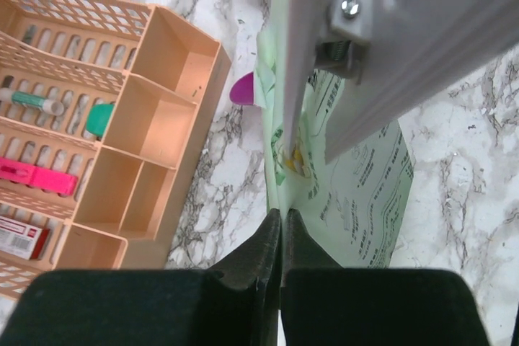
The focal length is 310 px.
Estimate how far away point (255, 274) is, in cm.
7.5
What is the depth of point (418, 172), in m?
0.370
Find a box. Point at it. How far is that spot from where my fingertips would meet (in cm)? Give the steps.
Where the fingertips would meet: pixel (285, 216), depth ~ 14.9 cm
Box: pixel (18, 238), depth ~ 37.1 cm
Forward = object depth - fingertip depth = 37.1 - 14.9 = 22.2 cm
Right of the fingertips ~ -33.2 cm
Down from the fingertips ~ 5.5 cm
Total distance = sqrt(forward**2 + right**2 + down**2) = sqrt(22.2**2 + (-33.2)**2 + 5.5**2) = 40.3 cm
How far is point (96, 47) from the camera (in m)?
0.428
